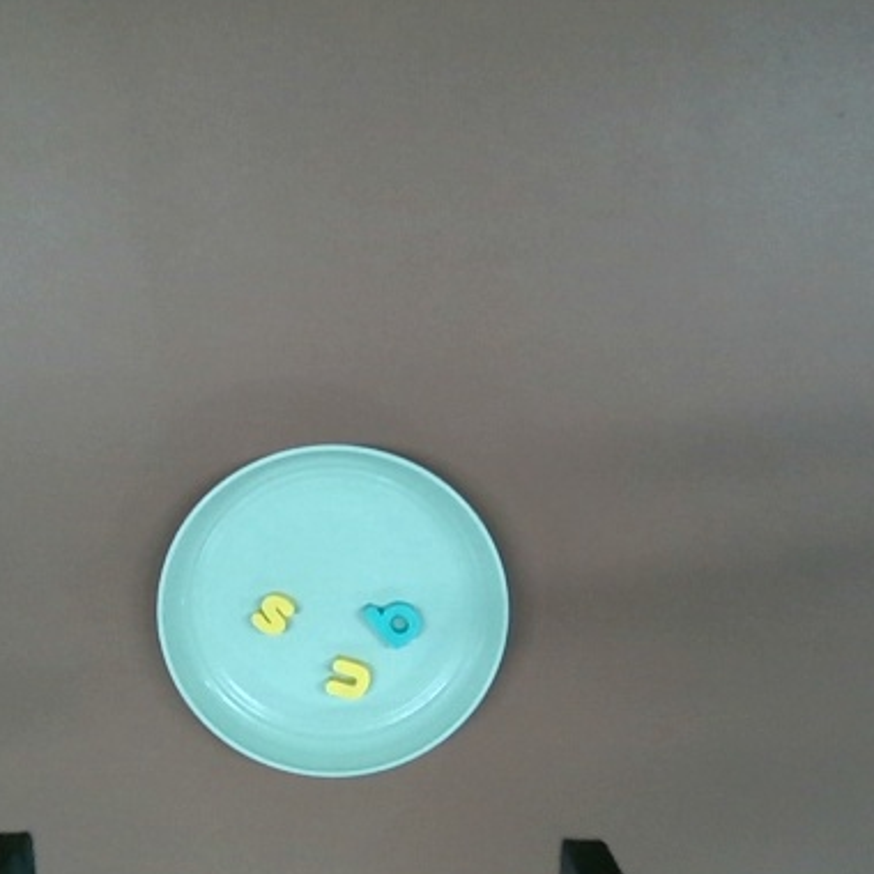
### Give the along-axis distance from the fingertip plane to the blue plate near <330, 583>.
The fingertips would come level with the blue plate near <330, 583> after a forward move of 35.9 cm.

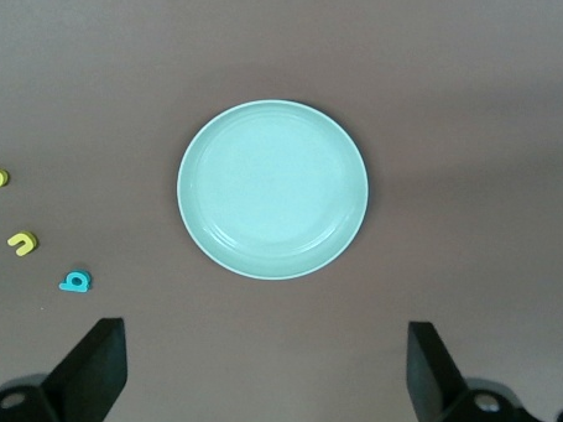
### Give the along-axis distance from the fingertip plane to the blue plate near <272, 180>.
The fingertips would come level with the blue plate near <272, 180> after a forward move of 35.7 cm.

